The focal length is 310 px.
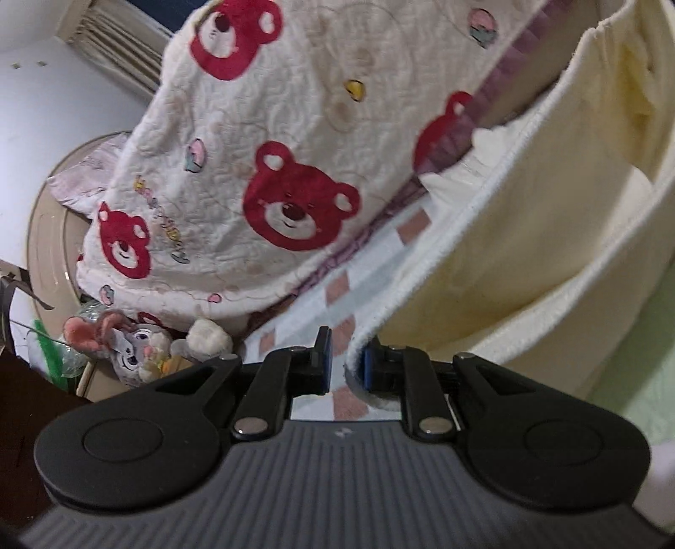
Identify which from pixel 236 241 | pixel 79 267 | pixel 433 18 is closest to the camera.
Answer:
pixel 433 18

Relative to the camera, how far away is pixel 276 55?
0.47 metres

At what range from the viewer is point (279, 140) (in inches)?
22.24

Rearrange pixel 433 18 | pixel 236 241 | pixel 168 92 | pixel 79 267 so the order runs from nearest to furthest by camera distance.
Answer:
pixel 433 18 < pixel 168 92 < pixel 236 241 < pixel 79 267

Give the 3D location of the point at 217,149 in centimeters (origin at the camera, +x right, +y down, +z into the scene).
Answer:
(-24.9, -22.8, 57.6)

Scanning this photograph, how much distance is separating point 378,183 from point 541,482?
617mm

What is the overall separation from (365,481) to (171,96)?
714 mm

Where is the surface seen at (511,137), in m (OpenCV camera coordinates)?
(0.298, -0.219, 0.467)

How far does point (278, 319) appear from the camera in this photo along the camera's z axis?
2.556 feet

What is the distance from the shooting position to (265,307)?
2.606 ft

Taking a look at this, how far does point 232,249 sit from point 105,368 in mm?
536

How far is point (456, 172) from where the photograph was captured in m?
0.52

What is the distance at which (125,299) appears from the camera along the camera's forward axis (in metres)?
0.78

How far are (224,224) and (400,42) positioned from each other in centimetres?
52.3

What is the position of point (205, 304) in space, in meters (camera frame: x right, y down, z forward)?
(-0.362, 0.112, 0.787)

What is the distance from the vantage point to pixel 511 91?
0.50 m

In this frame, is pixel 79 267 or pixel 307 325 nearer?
pixel 307 325

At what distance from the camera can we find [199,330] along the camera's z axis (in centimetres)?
74.2

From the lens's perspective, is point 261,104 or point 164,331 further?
point 164,331

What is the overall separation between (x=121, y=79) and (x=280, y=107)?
2.37 meters

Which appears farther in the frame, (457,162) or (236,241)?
(236,241)

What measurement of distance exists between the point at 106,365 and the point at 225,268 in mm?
480

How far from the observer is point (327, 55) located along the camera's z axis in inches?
18.66
